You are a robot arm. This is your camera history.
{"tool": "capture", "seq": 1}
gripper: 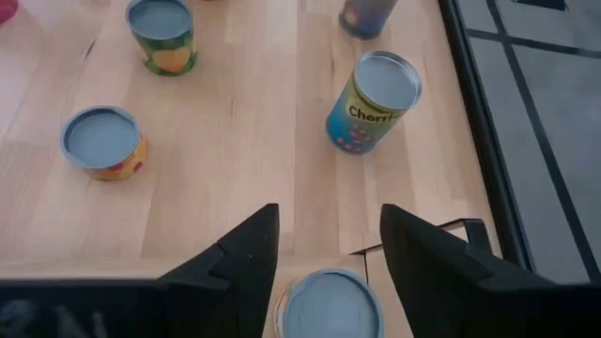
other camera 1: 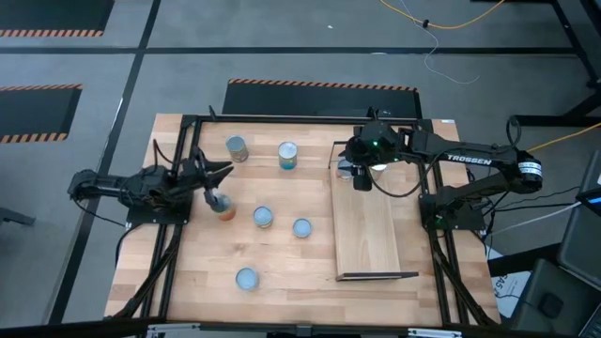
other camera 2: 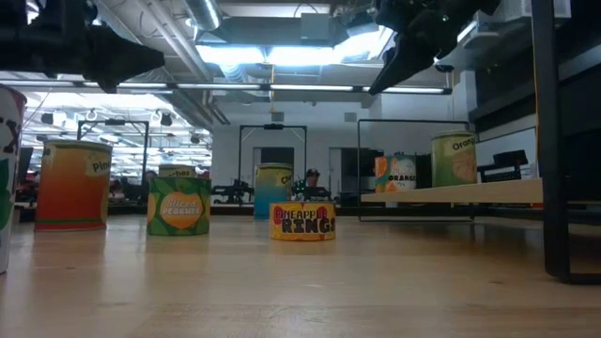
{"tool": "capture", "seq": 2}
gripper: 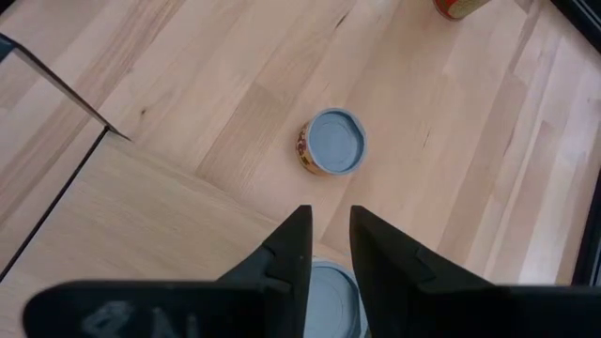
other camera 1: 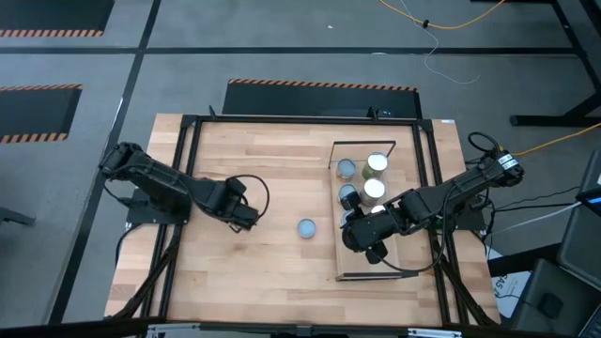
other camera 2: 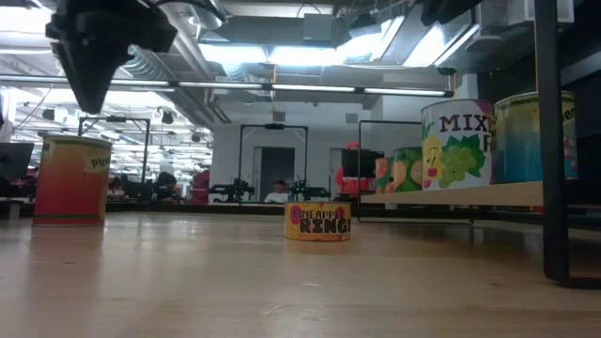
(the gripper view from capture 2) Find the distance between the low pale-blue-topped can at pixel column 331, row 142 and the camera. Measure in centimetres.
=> Along the camera's viewing axis, the low pale-blue-topped can at pixel column 331, row 142 is 29.6 cm out.
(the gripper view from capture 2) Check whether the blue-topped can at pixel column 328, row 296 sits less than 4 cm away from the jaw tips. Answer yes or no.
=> no
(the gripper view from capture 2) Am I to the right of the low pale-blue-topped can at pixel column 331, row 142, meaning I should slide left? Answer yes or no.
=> no
